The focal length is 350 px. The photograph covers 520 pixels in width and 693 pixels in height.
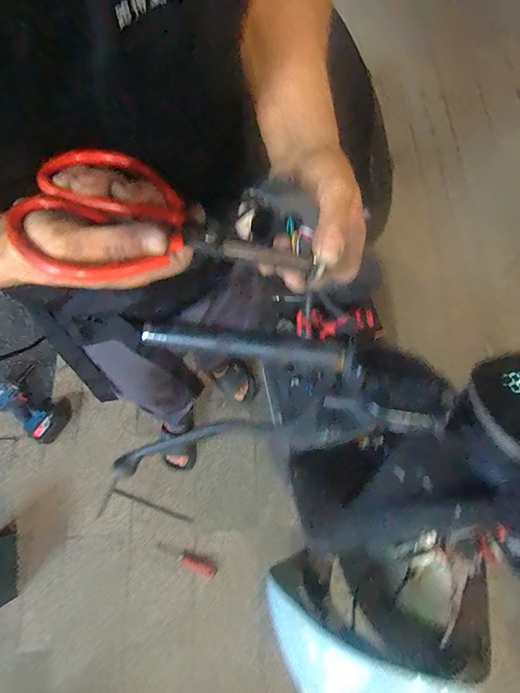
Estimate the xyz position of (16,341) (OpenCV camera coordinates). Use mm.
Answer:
(-874, -17, 1269)

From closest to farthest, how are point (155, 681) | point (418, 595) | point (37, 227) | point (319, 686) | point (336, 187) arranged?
point (37, 227), point (336, 187), point (319, 686), point (418, 595), point (155, 681)

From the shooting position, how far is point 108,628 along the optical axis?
93.0 cm

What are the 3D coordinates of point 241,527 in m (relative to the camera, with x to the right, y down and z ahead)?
(-0.056, 0.547, 1.072)

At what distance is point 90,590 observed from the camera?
980 mm

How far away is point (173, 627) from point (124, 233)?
3.779 feet

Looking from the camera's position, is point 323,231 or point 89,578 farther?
point 89,578

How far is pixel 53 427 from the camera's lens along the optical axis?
1.130 meters

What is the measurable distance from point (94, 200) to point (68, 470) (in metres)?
1.107

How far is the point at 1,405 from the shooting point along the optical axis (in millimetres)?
1138

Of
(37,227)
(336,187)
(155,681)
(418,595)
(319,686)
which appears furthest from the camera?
(155,681)

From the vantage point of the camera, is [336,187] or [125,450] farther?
[125,450]

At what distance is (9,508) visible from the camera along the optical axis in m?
1.019

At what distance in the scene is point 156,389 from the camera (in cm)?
67.4

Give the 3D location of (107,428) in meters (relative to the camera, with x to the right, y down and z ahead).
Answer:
(-0.495, 0.268, 1.151)

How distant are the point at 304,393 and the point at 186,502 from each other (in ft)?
3.236

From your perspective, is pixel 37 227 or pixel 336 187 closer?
pixel 37 227

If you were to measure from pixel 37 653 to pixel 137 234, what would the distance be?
1213 millimetres

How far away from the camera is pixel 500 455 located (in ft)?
1.042

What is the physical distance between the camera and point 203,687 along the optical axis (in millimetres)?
975

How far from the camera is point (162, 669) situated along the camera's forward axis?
0.940 metres

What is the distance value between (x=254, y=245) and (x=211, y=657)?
121.5cm

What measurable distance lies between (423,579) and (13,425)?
121.3 centimetres
